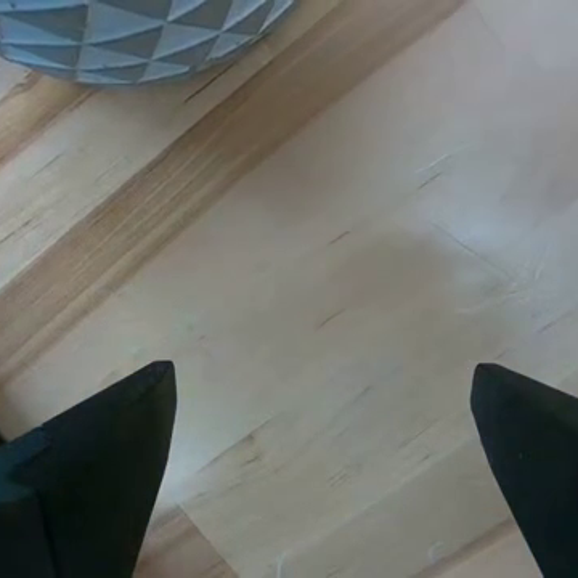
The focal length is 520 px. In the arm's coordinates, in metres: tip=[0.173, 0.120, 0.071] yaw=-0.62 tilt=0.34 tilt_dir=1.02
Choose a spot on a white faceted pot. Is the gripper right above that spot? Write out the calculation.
White faceted pot: pixel (116, 24)
Spot straight below the gripper: (314, 349)
Offset right in the picture ≈ -0.043 m
Offset up in the picture ≈ 0.074 m
Picture right, in the arm's axes = (cos(yaw), sin(yaw)) = (cos(-0.62), sin(-0.62)) = (0.814, -0.581)
Picture up, in the arm's axes = (-sin(yaw), cos(yaw)) = (0.581, 0.814)
Move = offset right × picture right + offset up × picture up = -0.043 × (0.814, -0.581) + 0.074 × (0.581, 0.814) = (0.008, 0.085) m
New position = tip + move = (0.173, 0.120) + (0.008, 0.085) = (0.181, 0.205) m
Length of the move = √(0.008² + 0.085²) = 0.085 m
Lined up (within 0.02 m)? 0.085 ≥ 0.02, so no
